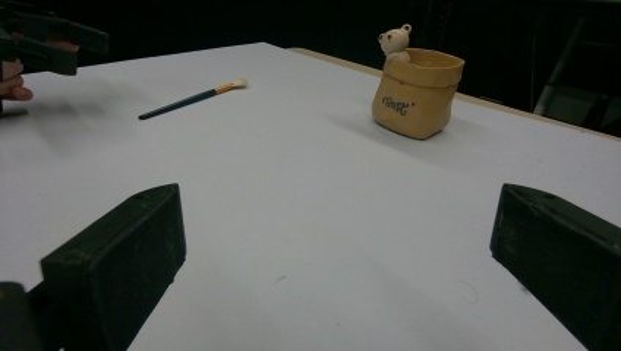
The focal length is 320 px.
**Which side should I shove the tan bag-shaped pot at <412, 101> from, right or left, so it slides out of the frame across the closer side edge?**
left

**In a selfie-style mirrored version of this photo, is the tan bag-shaped pot at <412, 101> on the right side?**
no

